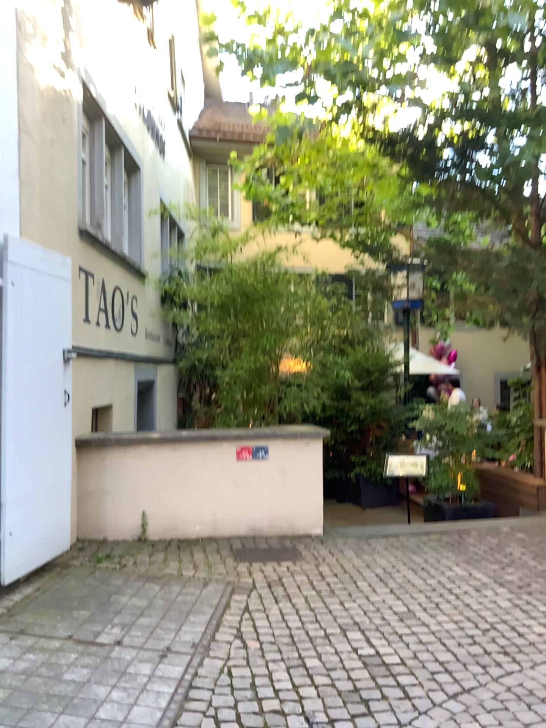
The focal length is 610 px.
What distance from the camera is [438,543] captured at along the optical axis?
4953mm

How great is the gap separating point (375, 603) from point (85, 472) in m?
2.20

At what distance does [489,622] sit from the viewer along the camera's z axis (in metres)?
3.55

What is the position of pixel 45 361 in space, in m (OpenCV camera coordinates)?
(-1.43, 0.03, 3.83)

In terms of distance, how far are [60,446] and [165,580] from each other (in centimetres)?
112

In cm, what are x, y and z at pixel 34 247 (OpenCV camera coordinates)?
(-147, -67, 375)

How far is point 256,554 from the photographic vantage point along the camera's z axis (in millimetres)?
4590

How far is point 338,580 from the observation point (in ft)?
13.7

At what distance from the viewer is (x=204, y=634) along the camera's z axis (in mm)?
3227

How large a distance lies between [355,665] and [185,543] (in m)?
2.06

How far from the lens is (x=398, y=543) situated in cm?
497

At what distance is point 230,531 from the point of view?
16.2 feet

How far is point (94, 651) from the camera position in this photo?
117 inches

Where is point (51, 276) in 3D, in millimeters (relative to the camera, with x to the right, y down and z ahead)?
(-1392, -506, 3836)

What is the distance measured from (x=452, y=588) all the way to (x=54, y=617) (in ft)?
8.25

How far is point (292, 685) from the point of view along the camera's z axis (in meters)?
2.73
